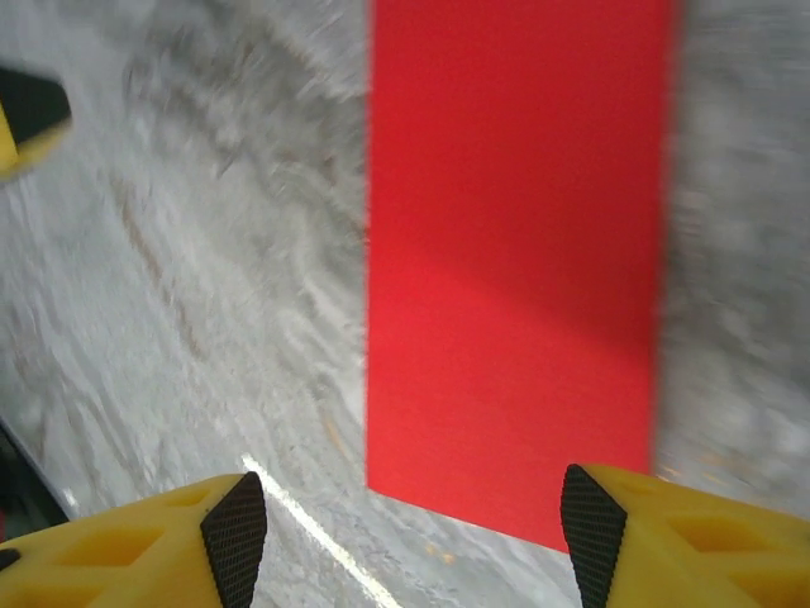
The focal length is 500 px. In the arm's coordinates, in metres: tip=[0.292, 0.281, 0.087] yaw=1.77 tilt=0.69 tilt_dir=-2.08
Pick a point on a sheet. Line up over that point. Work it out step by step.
Sheet: pixel (519, 253)
Spot straight below the gripper: (534, 413)
Gap right in the image ≈ -0.003 m
Gap up in the image ≈ 0.050 m
Image right, in the arm's axes = (cos(yaw), sin(yaw)) = (cos(1.77), sin(1.77)) = (-0.198, 0.980)
Image up, in the arm's axes = (-sin(yaw), cos(yaw)) = (-0.980, -0.198)
Move = gap right × image right + gap up × image up = -0.003 × (-0.198, 0.980) + 0.050 × (-0.980, -0.198) = (-0.048, -0.013) m
Goal = tip + move = (0.292, 0.281) + (-0.048, -0.013) = (0.244, 0.268) m
Length of the move = √((-0.048)² + (-0.013)²) = 0.050 m
Already lined up (within 0.02 m)? 0.050 ≥ 0.02, so no
